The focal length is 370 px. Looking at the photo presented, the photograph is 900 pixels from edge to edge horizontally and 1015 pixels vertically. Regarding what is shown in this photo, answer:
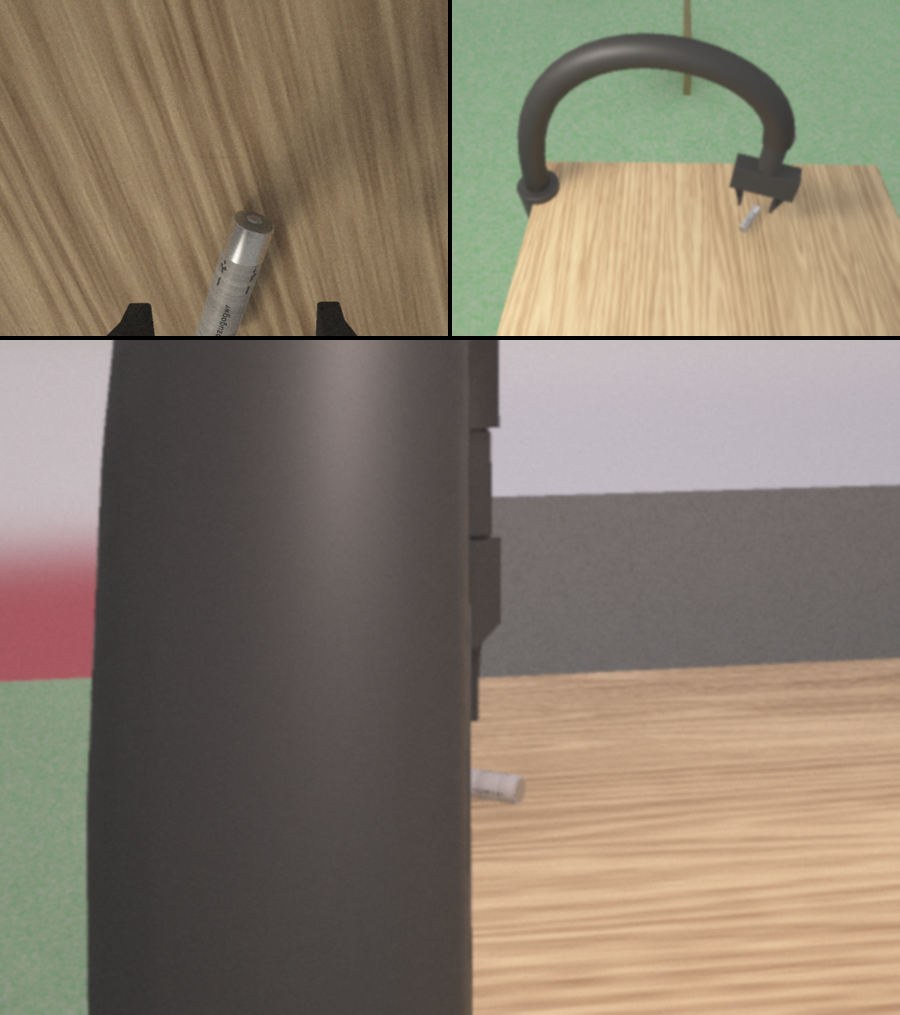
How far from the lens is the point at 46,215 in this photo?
0.587 ft

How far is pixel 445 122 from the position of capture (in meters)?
0.139

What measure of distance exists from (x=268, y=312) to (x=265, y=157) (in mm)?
77

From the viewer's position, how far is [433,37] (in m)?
0.131

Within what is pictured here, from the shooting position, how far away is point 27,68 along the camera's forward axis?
0.519 feet

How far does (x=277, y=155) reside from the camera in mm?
154

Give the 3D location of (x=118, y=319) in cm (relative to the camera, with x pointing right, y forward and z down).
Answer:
(-5.2, 19.3, 7.6)

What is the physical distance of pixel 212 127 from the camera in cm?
15.4

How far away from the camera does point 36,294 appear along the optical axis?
7.66 inches

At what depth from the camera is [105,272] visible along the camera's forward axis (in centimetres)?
18.5

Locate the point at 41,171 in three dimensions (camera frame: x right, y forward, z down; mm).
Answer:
(-79, 172, 2)

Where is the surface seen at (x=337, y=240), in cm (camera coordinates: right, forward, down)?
(5.0, 16.1, 3.2)

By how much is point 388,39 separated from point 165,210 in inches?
4.49

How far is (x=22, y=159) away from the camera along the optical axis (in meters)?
0.172

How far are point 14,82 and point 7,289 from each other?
10.4 cm

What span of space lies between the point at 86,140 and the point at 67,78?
0.026 m
